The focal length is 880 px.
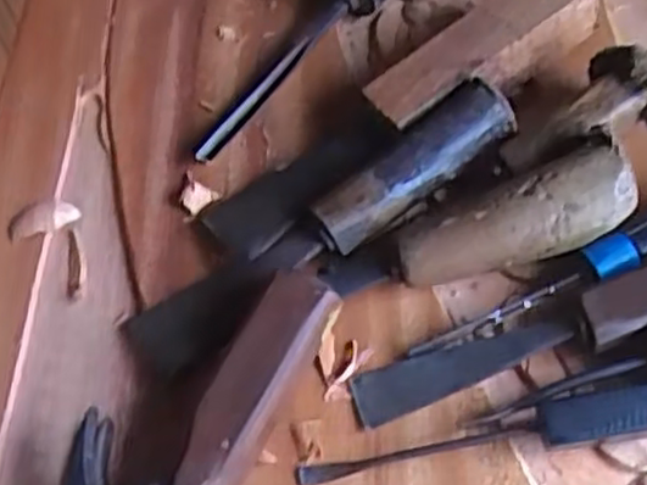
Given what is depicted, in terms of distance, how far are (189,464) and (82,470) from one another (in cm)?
4.2

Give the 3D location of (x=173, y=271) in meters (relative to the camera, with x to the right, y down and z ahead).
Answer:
(-0.069, 0.013, 0.414)

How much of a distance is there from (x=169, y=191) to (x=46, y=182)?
0.06 metres

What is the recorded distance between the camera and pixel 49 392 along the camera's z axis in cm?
39.2

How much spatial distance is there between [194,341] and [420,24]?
0.22m

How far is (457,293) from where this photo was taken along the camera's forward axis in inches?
15.59

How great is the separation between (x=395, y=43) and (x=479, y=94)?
96mm

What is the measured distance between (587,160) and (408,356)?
4.47 inches

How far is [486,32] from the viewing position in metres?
0.42

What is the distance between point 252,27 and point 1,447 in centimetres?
24.5

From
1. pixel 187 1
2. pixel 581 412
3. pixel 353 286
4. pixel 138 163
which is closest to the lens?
pixel 581 412

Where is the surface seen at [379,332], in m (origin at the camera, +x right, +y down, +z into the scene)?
(0.025, 0.040, 0.390)

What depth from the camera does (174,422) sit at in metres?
0.37

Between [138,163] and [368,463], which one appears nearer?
[368,463]

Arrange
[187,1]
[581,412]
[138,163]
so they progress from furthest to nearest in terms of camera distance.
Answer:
1. [187,1]
2. [138,163]
3. [581,412]

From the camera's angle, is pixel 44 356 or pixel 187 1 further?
pixel 187 1

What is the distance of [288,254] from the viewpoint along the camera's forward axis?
15.61 inches

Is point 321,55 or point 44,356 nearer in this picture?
point 44,356

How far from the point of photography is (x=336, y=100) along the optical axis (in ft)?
1.47

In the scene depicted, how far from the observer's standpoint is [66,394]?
0.39m

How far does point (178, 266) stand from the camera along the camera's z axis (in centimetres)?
41.5

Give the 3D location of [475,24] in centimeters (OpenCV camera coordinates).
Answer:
(7.4, -10.5, 42.1)

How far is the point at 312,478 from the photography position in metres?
0.36
